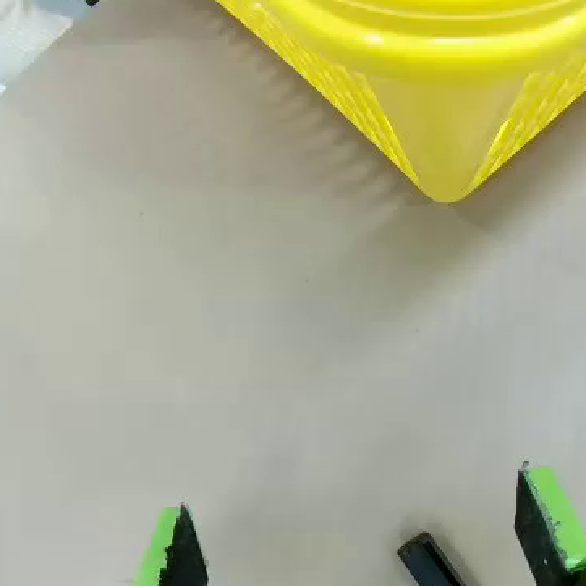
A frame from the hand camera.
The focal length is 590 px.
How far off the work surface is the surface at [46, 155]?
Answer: 0.0 inches.
